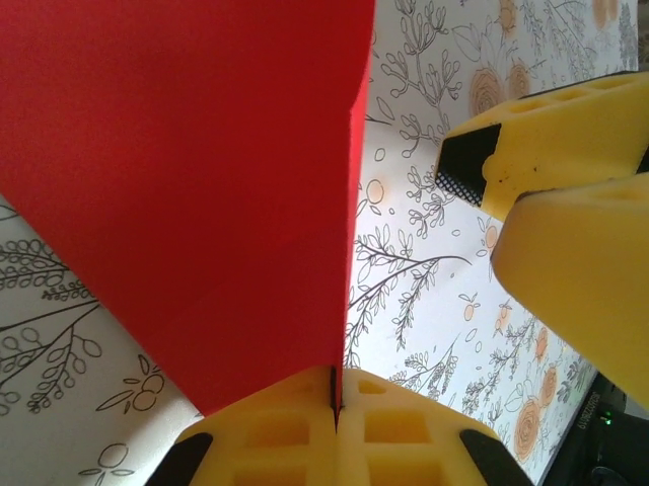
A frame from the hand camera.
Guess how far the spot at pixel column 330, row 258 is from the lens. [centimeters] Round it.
I'd estimate 10 centimeters.
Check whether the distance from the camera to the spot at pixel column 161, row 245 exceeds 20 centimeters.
No.
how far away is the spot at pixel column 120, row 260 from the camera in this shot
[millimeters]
Its depth is about 85 millimeters.
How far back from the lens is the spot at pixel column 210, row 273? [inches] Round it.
Approximately 4 inches.
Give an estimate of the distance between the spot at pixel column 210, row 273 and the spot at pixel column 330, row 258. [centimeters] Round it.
~3 centimeters
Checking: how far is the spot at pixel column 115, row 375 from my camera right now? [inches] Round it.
Looks like 3 inches.
